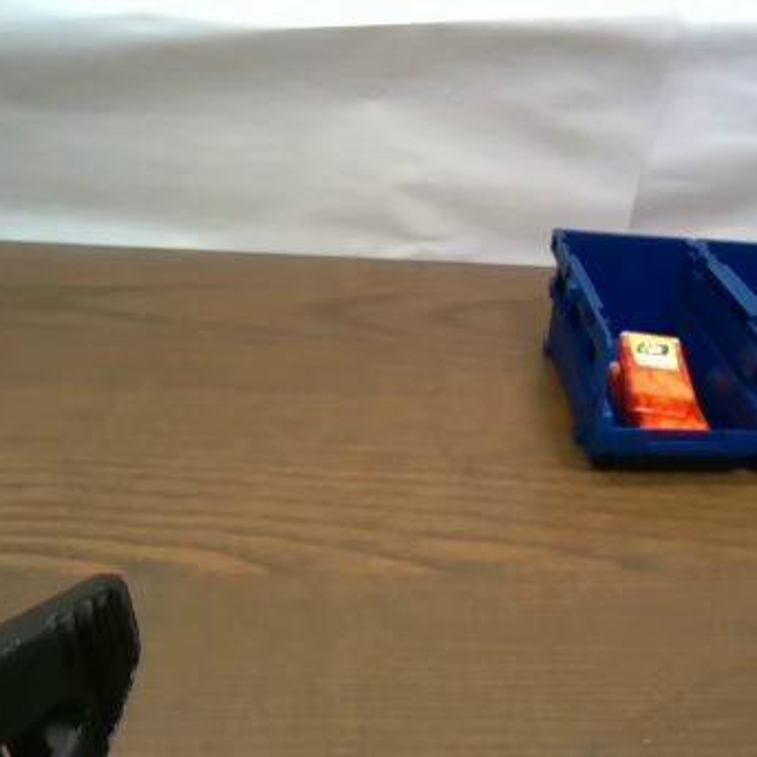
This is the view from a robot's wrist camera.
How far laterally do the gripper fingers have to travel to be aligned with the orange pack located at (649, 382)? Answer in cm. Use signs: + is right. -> 8.3
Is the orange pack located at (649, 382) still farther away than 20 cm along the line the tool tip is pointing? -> yep
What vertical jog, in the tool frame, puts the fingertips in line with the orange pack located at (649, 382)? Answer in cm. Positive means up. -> -11.3
